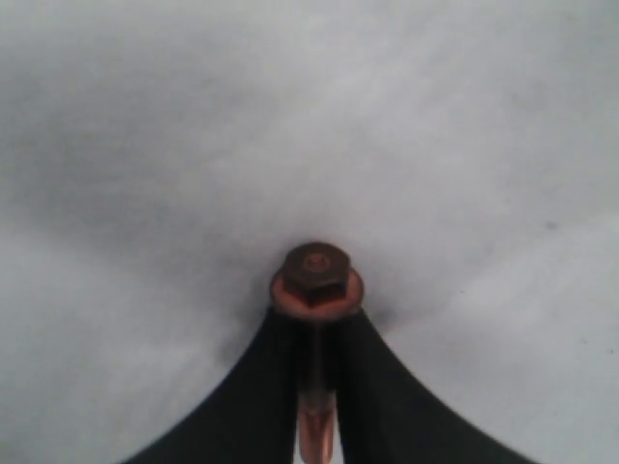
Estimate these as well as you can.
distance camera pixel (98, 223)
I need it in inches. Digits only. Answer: 3.7
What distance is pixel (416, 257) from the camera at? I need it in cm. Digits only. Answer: 12.8
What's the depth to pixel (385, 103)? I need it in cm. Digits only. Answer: 10.3
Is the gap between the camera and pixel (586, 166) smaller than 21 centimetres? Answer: yep
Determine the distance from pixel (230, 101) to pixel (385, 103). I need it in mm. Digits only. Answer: 33
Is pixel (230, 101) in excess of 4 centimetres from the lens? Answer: yep
